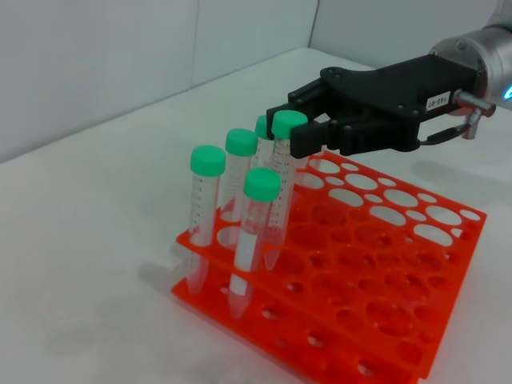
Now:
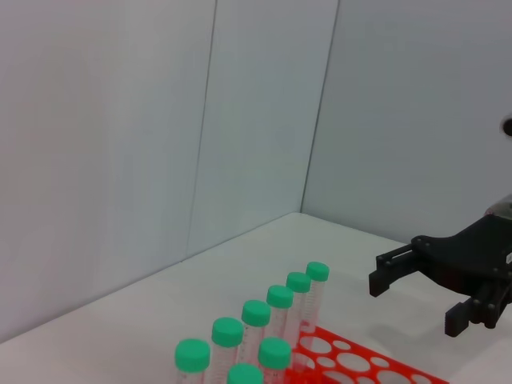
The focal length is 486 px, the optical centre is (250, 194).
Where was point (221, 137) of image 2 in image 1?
out of view
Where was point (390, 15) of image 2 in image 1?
out of view
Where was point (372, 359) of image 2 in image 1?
[380, 179]
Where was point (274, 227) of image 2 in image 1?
[280, 61]
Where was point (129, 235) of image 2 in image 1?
[129, 60]
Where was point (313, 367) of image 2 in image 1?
[322, 185]
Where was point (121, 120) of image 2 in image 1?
out of view
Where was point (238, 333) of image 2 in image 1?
[253, 142]
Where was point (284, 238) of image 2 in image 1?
[290, 72]
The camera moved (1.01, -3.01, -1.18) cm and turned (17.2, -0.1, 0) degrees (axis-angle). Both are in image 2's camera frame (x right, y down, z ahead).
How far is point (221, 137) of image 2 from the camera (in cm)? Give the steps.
Same point in image 1: out of view, so can't triangulate
Depth by eye ~ 69.7 cm
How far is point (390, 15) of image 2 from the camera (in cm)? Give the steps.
Same point in image 1: out of view, so can't triangulate
Depth by eye ~ 88.6 cm
